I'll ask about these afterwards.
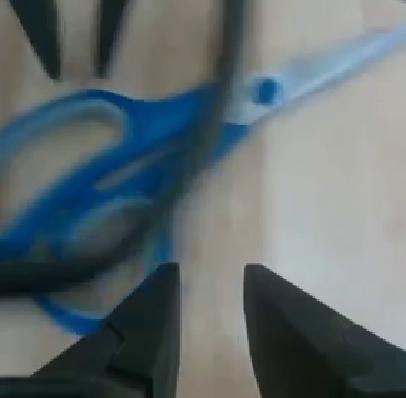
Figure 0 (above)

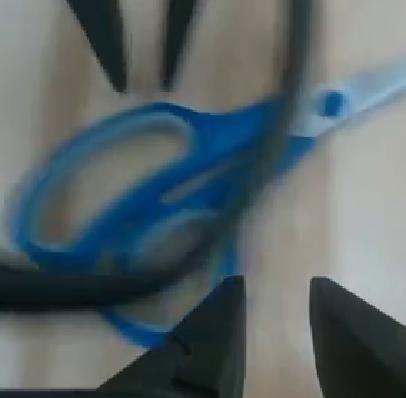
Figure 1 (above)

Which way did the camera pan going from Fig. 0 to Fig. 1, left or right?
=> left
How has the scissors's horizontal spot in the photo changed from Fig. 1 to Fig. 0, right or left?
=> left
